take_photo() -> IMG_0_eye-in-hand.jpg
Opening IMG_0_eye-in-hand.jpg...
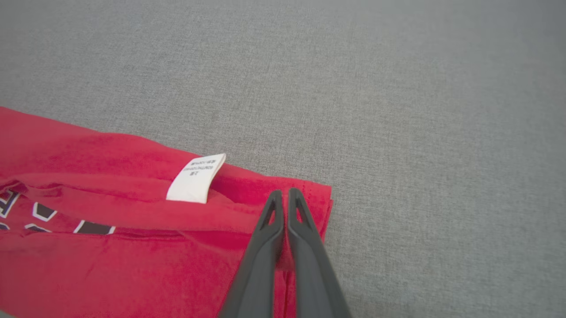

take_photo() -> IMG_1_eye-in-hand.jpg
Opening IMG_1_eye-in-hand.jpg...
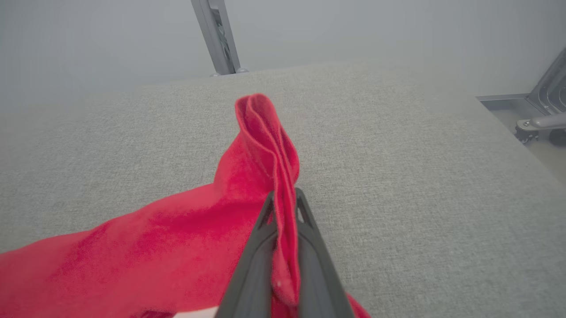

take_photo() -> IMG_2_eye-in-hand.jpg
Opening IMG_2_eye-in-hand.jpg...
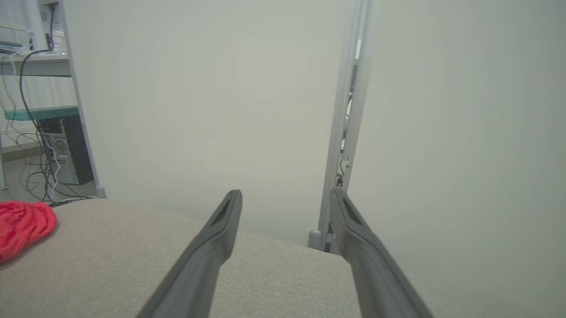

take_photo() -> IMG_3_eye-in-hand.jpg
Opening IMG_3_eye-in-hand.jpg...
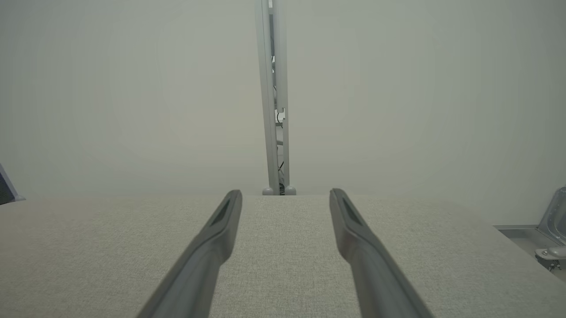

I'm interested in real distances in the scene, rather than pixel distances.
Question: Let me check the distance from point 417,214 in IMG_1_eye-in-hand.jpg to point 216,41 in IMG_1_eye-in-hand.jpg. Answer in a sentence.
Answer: In the real scene, point 417,214 in IMG_1_eye-in-hand.jpg and point 216,41 in IMG_1_eye-in-hand.jpg are separated by 588 millimeters, point to point.

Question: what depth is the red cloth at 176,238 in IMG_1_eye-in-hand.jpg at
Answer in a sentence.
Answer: The red cloth at 176,238 in IMG_1_eye-in-hand.jpg has a depth from the camera of 144 millimeters.

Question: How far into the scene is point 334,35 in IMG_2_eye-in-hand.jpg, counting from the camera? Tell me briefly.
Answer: Point 334,35 in IMG_2_eye-in-hand.jpg sits 548 millimeters from the camera.

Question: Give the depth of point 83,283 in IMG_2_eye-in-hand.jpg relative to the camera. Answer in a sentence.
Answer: The picture puts point 83,283 in IMG_2_eye-in-hand.jpg at a depth of 309 millimeters.

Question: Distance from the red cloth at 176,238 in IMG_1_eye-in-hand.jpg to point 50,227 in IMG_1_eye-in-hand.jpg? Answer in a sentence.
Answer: A string stretched from point 50,227 in IMG_1_eye-in-hand.jpg to the red cloth at 176,238 in IMG_1_eye-in-hand.jpg would measure 123 millimeters.

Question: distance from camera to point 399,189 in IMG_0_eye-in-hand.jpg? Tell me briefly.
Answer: The scene depth at point 399,189 in IMG_0_eye-in-hand.jpg is 144 millimeters.

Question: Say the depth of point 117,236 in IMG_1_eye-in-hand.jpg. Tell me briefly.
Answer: Point 117,236 in IMG_1_eye-in-hand.jpg is at a depth of 145 millimeters.

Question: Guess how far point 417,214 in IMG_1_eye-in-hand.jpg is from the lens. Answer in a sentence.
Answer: Point 417,214 in IMG_1_eye-in-hand.jpg has a depth from the camera of 158 millimeters.

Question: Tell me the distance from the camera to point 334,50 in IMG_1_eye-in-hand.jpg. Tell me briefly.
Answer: The depth of point 334,50 in IMG_1_eye-in-hand.jpg is 552 millimeters.

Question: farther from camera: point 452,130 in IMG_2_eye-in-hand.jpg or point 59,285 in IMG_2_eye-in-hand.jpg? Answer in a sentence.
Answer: Of point 452,130 in IMG_2_eye-in-hand.jpg and point 59,285 in IMG_2_eye-in-hand.jpg, the one sitting further away is point 452,130 in IMG_2_eye-in-hand.jpg.

